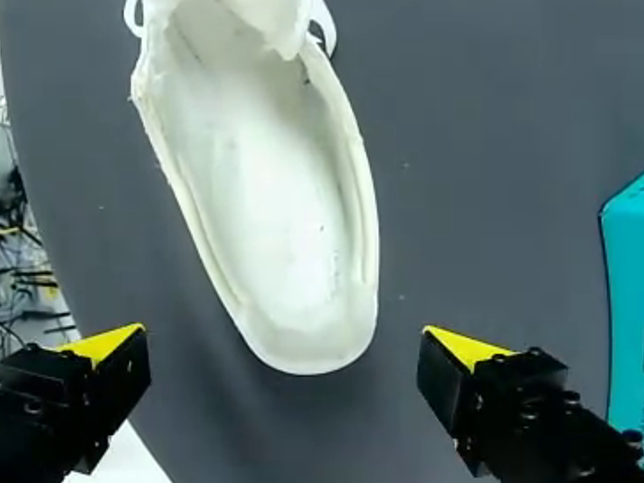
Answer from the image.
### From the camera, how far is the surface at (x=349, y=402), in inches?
~10 in

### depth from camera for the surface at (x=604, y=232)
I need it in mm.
~250 mm

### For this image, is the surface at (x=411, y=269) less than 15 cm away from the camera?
nope

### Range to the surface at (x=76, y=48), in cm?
~20 cm

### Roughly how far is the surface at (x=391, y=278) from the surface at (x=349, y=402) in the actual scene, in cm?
~9 cm

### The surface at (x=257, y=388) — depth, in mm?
~242 mm

